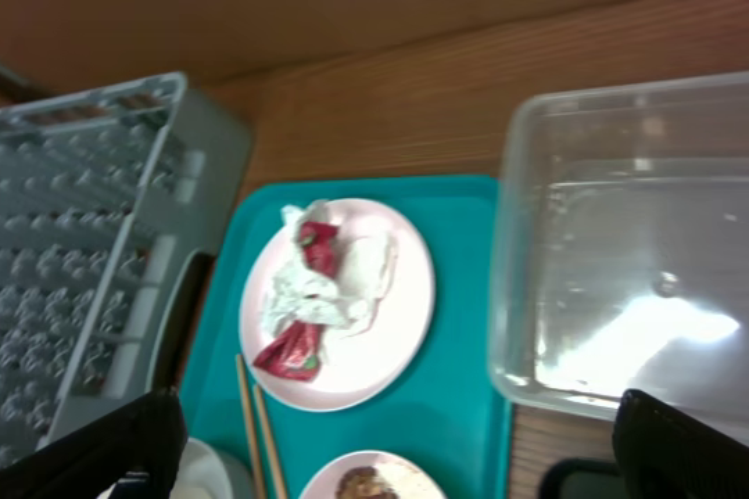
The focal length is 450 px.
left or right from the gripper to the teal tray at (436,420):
Right.
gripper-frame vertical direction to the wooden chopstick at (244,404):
Down.
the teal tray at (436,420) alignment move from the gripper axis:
1 in to the right, 7 in down.
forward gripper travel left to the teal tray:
7 in.
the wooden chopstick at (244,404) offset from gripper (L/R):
5 in to the left.
